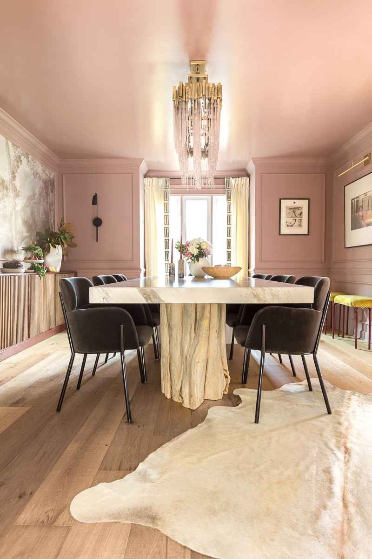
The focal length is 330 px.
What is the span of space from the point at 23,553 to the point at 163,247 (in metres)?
5.18

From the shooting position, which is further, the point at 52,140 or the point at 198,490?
the point at 52,140

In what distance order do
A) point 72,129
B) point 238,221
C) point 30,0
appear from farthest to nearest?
point 238,221
point 72,129
point 30,0

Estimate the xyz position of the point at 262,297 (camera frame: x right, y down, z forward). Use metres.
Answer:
(0.39, 0.09, 1.66)

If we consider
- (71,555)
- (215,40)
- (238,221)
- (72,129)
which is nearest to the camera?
(71,555)

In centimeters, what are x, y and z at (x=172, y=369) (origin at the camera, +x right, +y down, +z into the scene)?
(-9, 59, 218)

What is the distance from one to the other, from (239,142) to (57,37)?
9.01ft

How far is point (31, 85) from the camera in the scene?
314cm

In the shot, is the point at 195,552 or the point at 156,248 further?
the point at 156,248

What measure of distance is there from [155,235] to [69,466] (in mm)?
4796

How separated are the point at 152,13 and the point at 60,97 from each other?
61.7 inches

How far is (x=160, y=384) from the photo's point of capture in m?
2.53

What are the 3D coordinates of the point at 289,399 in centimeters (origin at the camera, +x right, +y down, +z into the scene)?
(66, 77, 212)

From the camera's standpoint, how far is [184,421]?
1.86m

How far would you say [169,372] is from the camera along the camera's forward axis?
2217 mm

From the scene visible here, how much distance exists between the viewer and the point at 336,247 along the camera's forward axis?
5.16 m

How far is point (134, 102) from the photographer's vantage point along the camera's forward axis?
139 inches

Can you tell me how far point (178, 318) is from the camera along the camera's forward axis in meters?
2.11

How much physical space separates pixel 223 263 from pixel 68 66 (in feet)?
13.3

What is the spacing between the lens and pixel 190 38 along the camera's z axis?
2.51 m

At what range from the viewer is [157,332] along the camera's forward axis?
3.58 metres

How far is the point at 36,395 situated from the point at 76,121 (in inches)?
126

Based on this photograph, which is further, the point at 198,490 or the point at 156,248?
the point at 156,248
